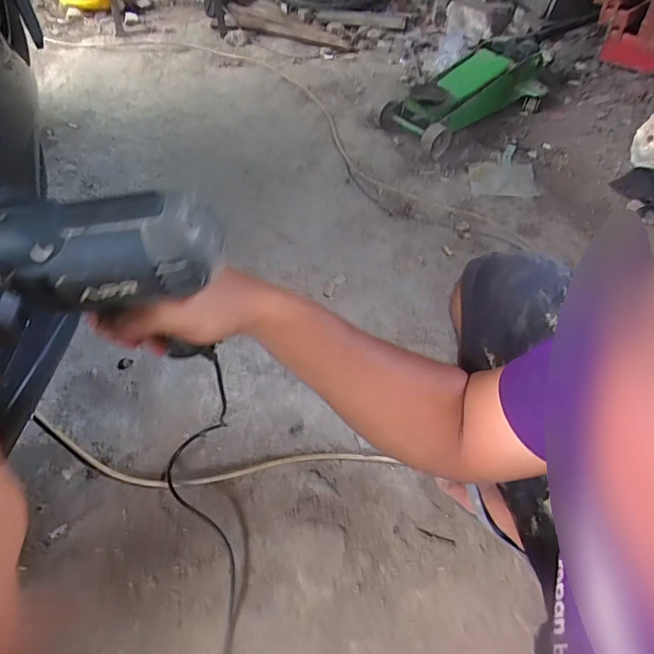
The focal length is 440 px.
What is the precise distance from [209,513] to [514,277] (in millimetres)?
549

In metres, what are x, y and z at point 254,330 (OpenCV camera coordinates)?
(-0.060, 0.003, 0.360)

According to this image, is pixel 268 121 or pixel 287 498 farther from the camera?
pixel 268 121

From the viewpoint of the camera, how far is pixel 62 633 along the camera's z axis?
1.871 ft

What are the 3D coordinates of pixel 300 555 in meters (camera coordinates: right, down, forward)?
(-0.038, 0.330, 0.634)

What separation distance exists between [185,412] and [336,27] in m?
1.627

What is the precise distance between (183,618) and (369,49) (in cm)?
192.2

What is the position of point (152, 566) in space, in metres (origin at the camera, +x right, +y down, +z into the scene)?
(-0.249, 0.342, 0.625)

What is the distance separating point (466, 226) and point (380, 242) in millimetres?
240

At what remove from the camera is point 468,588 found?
0.628 metres

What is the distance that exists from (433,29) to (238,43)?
756 mm

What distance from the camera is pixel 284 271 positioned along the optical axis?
3.048ft

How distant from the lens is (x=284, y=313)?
36.2 centimetres

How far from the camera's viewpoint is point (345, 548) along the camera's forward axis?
652mm

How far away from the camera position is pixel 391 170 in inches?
48.63

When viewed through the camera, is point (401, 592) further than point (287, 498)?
No

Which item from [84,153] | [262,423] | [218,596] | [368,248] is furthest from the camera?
[84,153]

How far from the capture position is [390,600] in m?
0.620

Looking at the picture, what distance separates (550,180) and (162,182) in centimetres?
102.9

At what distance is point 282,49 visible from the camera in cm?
165.5

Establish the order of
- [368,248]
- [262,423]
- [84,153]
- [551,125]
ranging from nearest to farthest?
[262,423]
[368,248]
[84,153]
[551,125]

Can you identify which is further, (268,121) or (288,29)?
(288,29)

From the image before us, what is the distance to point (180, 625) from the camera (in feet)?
1.963
